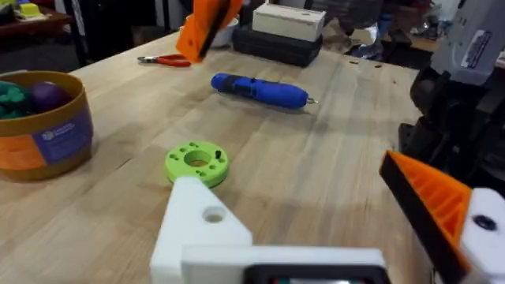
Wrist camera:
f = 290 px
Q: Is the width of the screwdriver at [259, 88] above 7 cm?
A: no
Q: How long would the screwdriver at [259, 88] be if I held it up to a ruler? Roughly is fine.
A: Somewhere around 21 cm.
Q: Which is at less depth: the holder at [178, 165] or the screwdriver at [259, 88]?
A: The nearer one is the holder.
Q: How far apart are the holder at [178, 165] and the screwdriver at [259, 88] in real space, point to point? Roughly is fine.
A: About 26 cm, straight-line.
